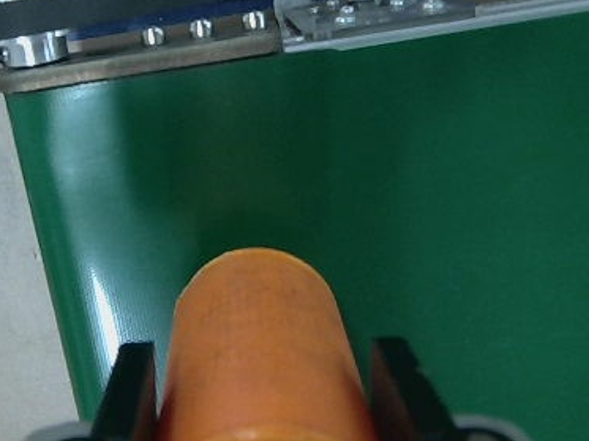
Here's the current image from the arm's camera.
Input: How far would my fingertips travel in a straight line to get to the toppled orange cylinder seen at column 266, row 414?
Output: It measures 39 millimeters.
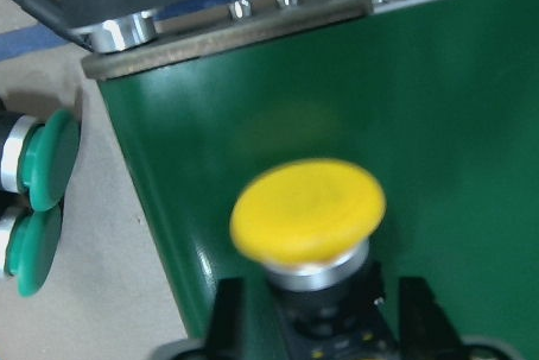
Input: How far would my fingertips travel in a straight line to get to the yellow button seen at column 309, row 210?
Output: It measures 35 millimeters.
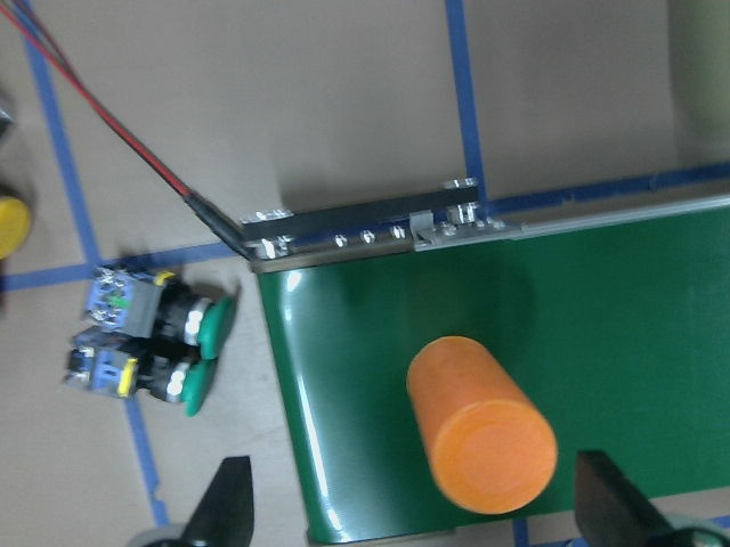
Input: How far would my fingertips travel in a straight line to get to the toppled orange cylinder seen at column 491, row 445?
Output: It measures 53 millimeters.
